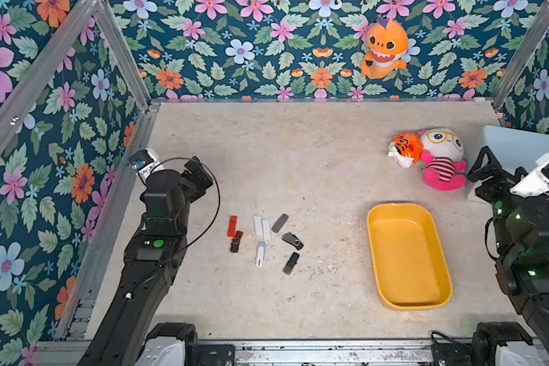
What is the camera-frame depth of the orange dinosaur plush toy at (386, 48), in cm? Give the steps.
Edge pixels: (365, 46), (407, 49)
True size ≈ 11.0 cm
Size in pixels = √((407 - 365)² + (49 - 46)²) = 42 px
Focal length ≈ 370 px
Distance = focal length × true size / size in pixels = 370 × 11.0 / 42 = 96.9 cm
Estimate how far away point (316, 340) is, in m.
0.787
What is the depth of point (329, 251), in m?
0.912
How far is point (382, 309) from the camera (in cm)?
82.5
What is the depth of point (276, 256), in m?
0.902
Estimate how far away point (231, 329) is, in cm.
80.7
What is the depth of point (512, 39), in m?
1.084
